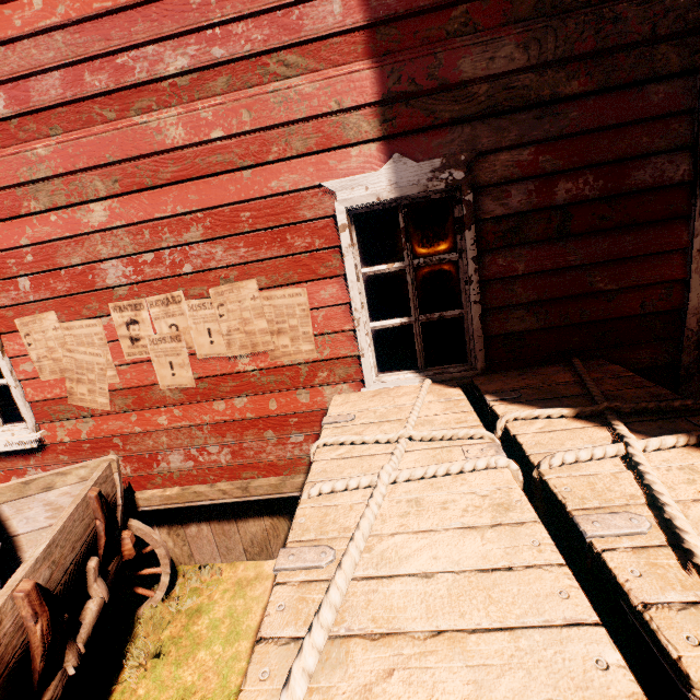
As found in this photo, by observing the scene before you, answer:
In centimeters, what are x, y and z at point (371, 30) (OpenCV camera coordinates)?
(14, -204, 224)

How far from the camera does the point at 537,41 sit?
7.12 feet

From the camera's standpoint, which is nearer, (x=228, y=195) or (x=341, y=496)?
(x=341, y=496)

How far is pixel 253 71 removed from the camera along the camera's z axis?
235cm

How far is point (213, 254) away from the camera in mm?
2688

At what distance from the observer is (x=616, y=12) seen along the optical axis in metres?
2.10

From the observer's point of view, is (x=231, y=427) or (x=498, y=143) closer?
(x=498, y=143)

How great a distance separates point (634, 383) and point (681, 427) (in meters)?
0.55

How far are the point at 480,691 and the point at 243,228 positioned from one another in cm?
271

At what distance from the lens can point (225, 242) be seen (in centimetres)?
266

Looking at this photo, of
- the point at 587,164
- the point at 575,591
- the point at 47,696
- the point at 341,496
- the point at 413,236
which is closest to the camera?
the point at 575,591

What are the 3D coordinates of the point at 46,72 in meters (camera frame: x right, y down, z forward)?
(-2.12, -1.94, 2.45)

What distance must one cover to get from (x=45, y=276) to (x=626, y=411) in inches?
164

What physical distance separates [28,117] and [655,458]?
435 centimetres

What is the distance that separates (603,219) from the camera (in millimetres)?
2412

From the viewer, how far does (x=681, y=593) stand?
38.3 inches

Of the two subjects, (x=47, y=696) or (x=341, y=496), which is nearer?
(x=341, y=496)

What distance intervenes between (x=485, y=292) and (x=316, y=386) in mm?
1512

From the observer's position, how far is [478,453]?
5.69 feet

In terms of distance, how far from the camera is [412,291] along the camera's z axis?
269 cm

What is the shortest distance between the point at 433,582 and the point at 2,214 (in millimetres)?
3828

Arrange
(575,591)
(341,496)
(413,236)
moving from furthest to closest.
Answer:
(413,236) → (341,496) → (575,591)

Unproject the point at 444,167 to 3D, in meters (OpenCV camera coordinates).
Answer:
(0.64, -1.24, 2.38)
